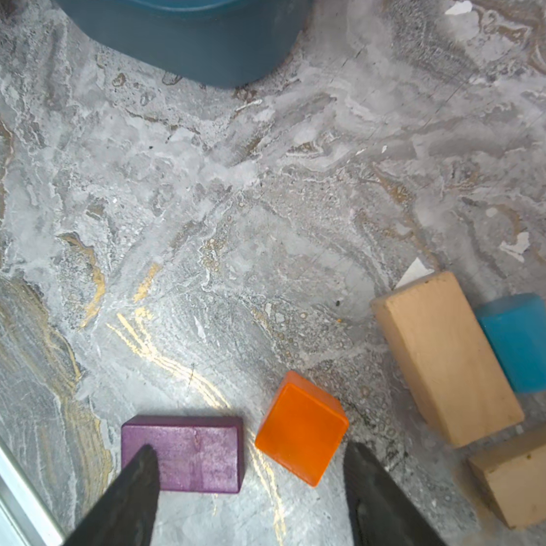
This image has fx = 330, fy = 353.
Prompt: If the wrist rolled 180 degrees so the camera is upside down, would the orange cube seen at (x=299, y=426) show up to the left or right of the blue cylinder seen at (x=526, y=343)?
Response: Right

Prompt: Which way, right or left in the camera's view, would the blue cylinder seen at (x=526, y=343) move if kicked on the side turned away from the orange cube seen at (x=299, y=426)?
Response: Left

